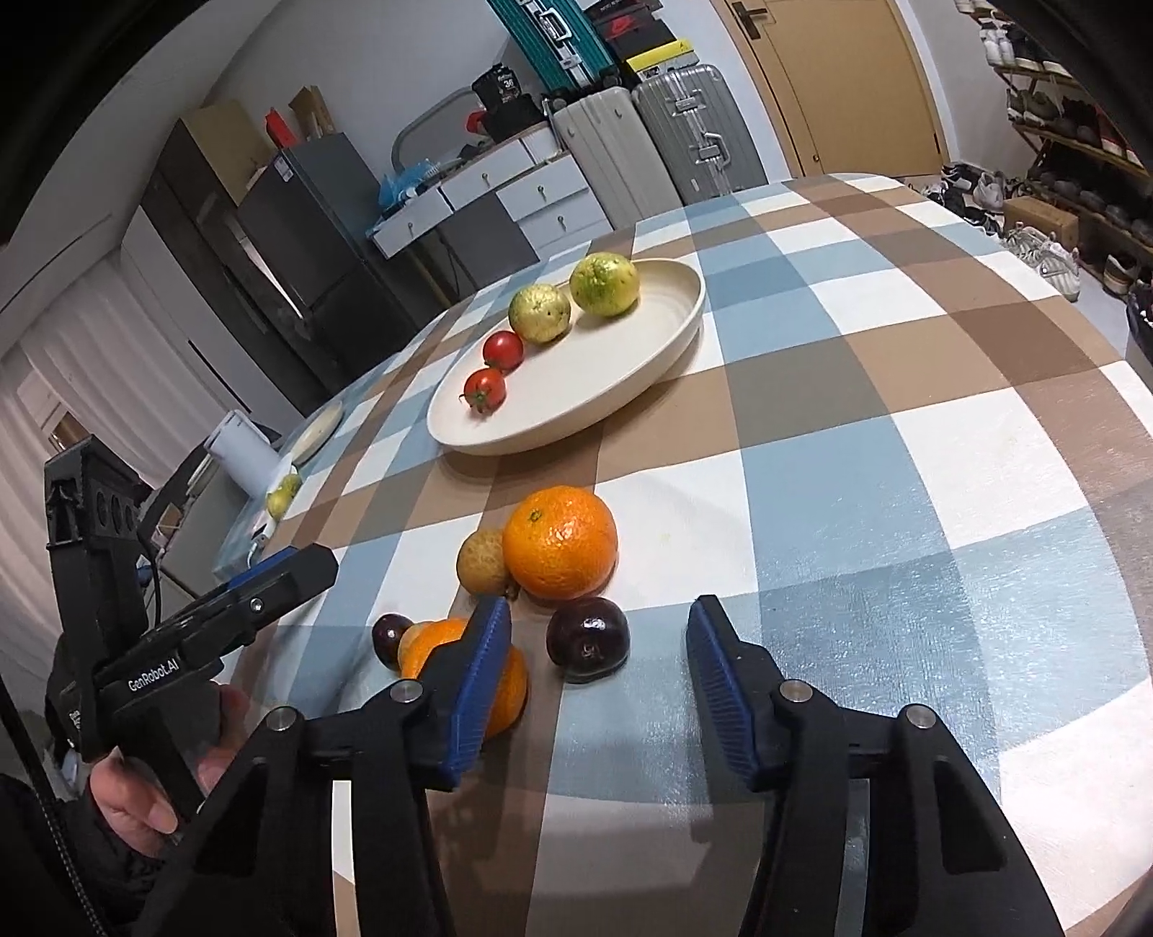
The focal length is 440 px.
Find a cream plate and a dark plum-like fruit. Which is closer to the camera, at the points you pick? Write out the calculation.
Cream plate: at (566, 385), depth ~ 26.7 cm
Dark plum-like fruit: at (586, 638), depth ~ 12.7 cm
Compare the depths: 12.7 < 26.7
Closer: dark plum-like fruit
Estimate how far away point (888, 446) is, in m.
0.138
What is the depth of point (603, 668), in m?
0.129
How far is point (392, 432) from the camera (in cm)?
38.1
